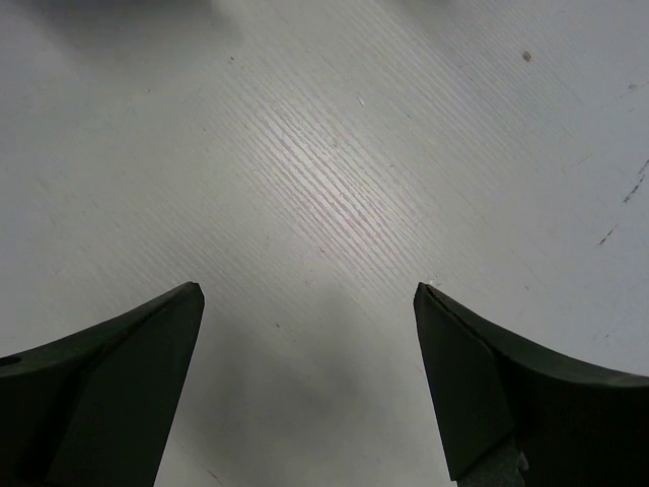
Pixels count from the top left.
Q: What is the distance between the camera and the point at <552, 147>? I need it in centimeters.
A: Roughly 25.3 cm.
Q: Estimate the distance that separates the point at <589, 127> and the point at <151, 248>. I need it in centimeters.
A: Roughly 28.6 cm in a straight line.
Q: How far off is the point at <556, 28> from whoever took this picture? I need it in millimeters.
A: Roughly 254 mm from the viewpoint.
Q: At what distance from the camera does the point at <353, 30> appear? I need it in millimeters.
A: Roughly 246 mm from the viewpoint.
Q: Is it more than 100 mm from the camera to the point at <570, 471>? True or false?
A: false
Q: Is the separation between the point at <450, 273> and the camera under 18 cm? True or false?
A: false
